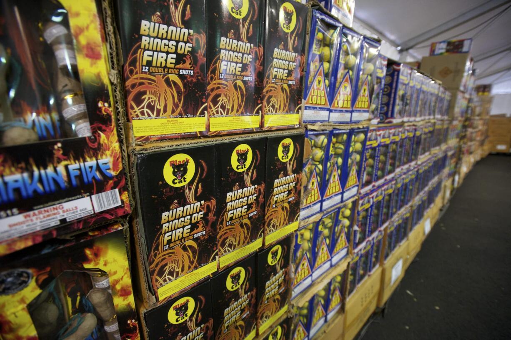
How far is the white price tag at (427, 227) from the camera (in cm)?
346.3
